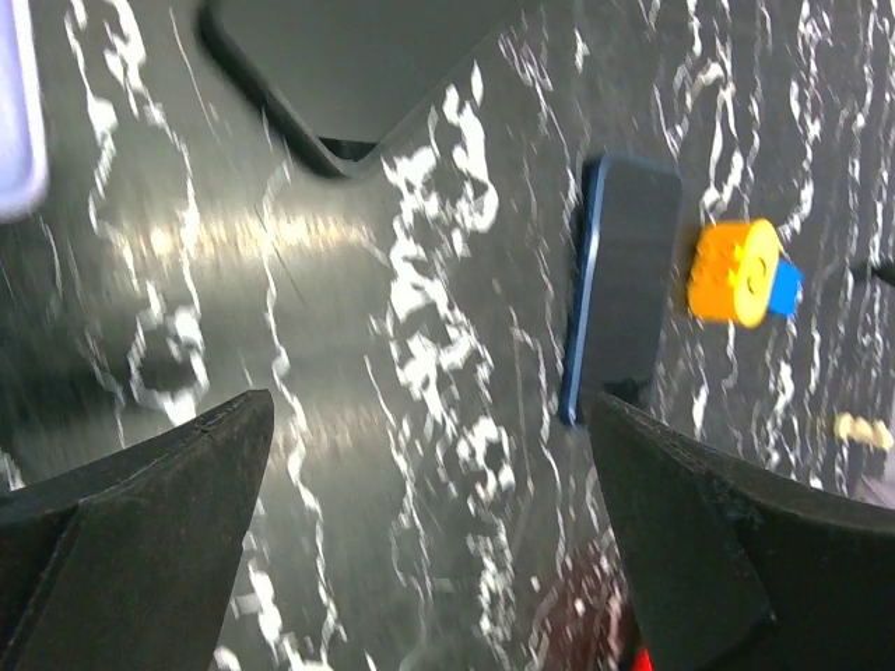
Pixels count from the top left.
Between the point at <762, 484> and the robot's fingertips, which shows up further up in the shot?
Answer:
the robot's fingertips
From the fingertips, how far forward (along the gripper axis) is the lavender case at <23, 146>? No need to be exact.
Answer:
54 millimeters
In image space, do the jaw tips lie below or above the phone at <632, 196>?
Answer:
below
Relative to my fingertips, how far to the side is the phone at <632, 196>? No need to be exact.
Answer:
right by 106 millimeters
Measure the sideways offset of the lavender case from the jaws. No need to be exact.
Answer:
left by 112 millimeters
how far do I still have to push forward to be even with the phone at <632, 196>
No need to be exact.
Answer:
164 millimeters
